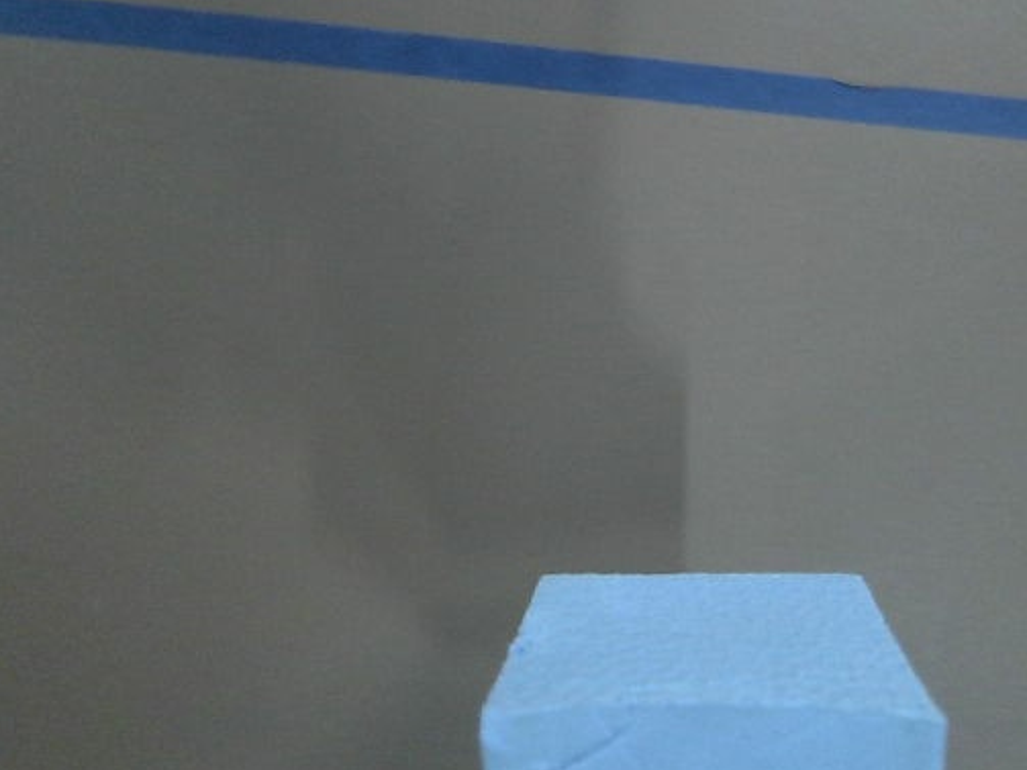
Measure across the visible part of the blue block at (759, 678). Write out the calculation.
True span: about 5.9 cm
Endpoints: (499, 678), (915, 678)
Span in the image = 915 - 499 = 416 px
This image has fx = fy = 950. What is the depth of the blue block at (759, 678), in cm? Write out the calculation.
Distance = focal length * true span / span in the image = 950 * 5.9 / 416 = 13.5 cm
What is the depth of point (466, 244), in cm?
23.5
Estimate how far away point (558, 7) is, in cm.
23.2
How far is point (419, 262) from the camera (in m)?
0.23
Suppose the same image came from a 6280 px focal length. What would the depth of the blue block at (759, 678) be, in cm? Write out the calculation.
Distance = focal length * true span / span in the image = 6280 * 5.9 / 416 = 89.1 cm
